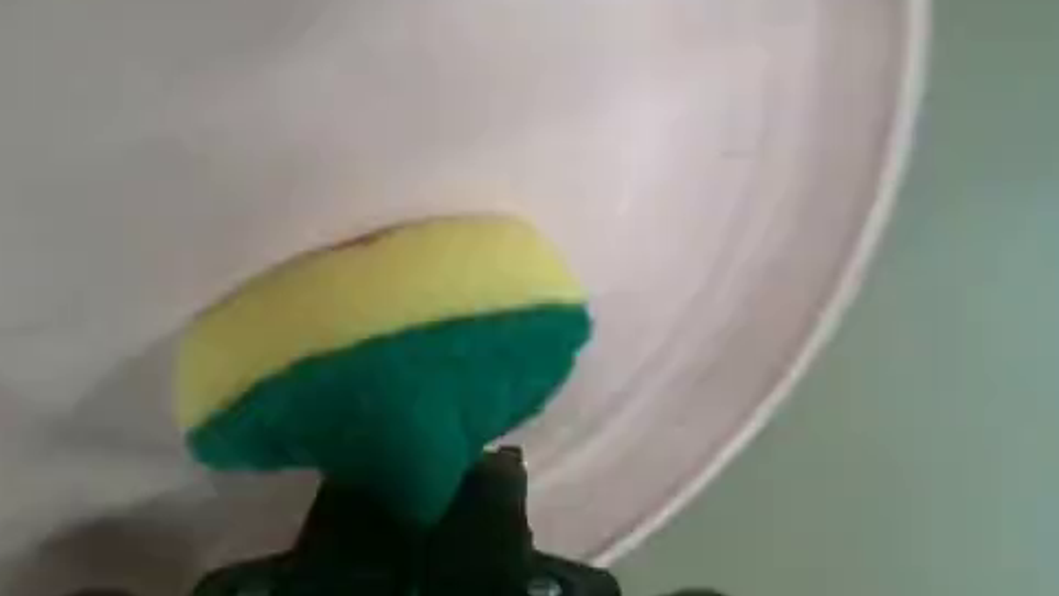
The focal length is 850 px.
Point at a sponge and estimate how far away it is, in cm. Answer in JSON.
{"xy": [383, 352], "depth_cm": 13.8}
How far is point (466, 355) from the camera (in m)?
0.141
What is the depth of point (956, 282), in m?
0.220
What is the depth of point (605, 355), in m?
0.170
